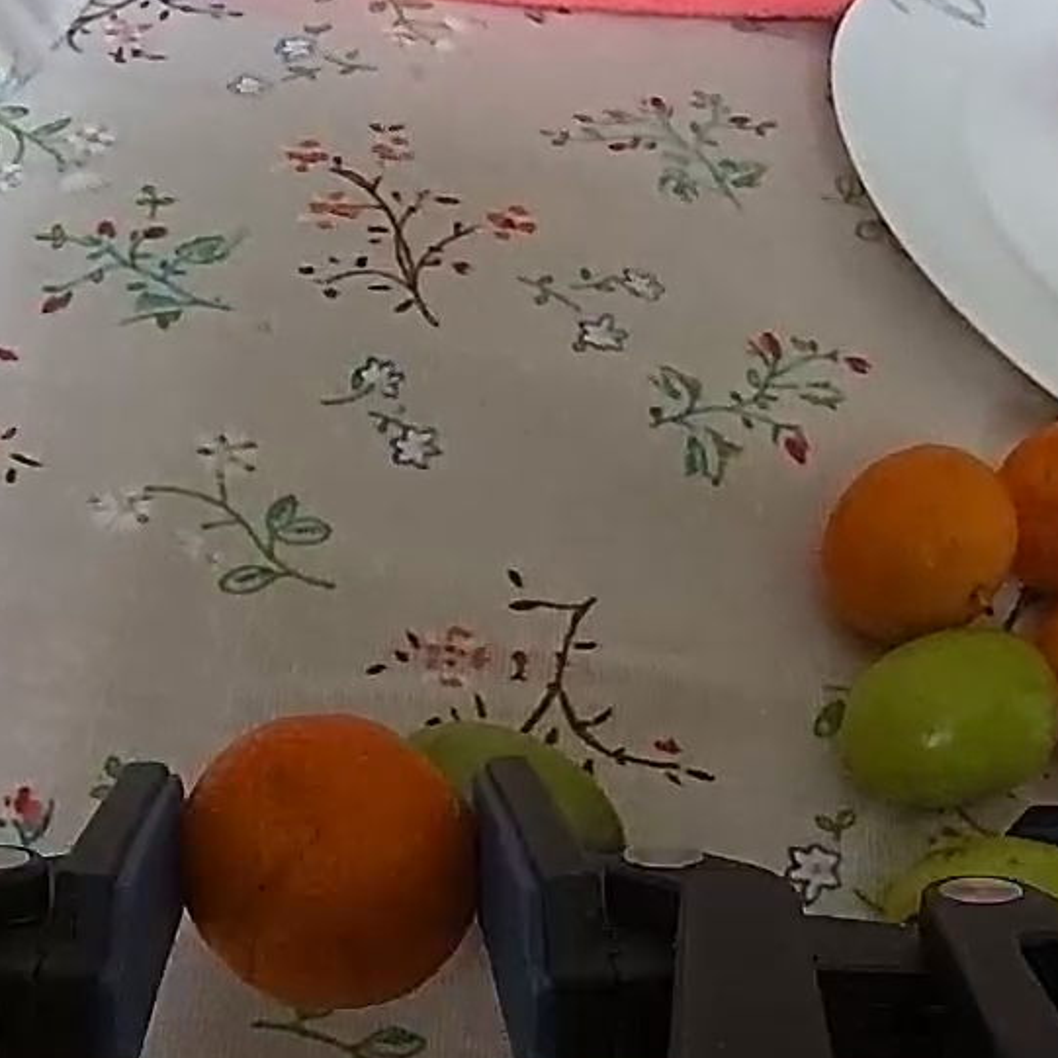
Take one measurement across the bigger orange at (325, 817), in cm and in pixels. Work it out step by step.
True size ≈ 3.0 cm
Endpoints: (320, 714), (337, 1008)
Size in pixels = √((337 − 320)² + (1008 − 714)²) = 294 px
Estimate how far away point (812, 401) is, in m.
0.270
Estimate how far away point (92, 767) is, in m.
0.210
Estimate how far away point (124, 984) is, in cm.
10.5
